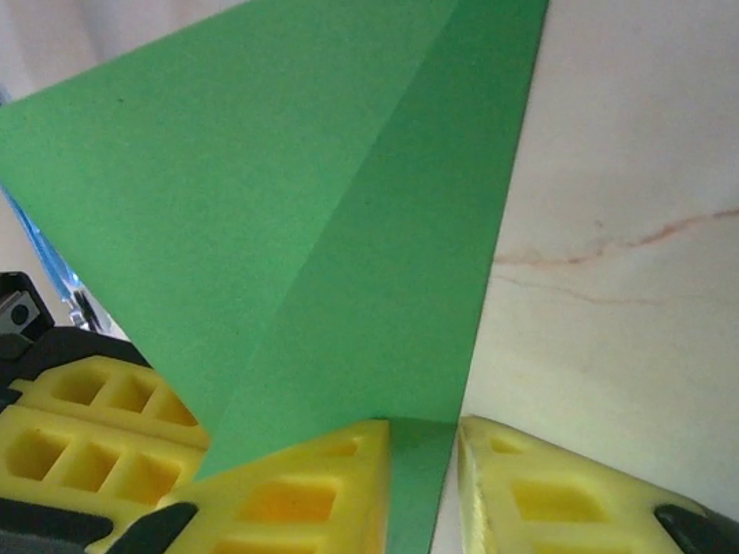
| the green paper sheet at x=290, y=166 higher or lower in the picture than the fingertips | higher |
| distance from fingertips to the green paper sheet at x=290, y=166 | 5.3 cm |
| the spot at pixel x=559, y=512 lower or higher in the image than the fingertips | lower |
